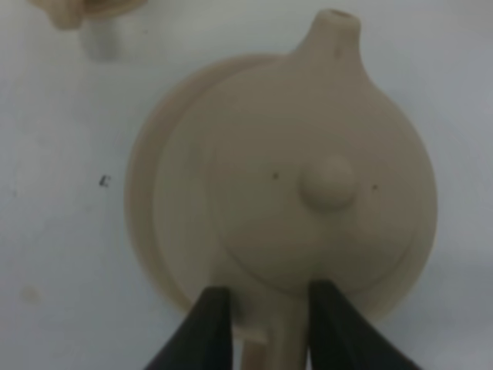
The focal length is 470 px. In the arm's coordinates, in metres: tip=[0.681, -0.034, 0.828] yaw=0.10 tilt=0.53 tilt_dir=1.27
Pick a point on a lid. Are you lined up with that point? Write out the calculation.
Lid: pixel (290, 175)
Where the gripper would land: (258, 302)
Error right in the image ≈ 0.006 m
Error up in the image ≈ 0.032 m
Image right, in the arm's axes = (cos(yaw), sin(yaw)) = (cos(0.10), sin(0.10)) = (0.995, 0.100)
Image up, in the arm's axes = (-sin(yaw), cos(yaw)) = (-0.100, 0.995)
Move = error right * image right + error up * image up = 0.006 * (0.995, 0.100) + 0.032 * (-0.100, 0.995) = (0.003, 0.032) m
New position = tip + move = (0.681, -0.034) + (0.003, 0.032) = (0.684, -0.002) m
Distance to move = sqrt(0.003^2 + 0.032^2) = 0.032 m
Lined up (within 0.02 m)? 0.032 >= 0.02, so no
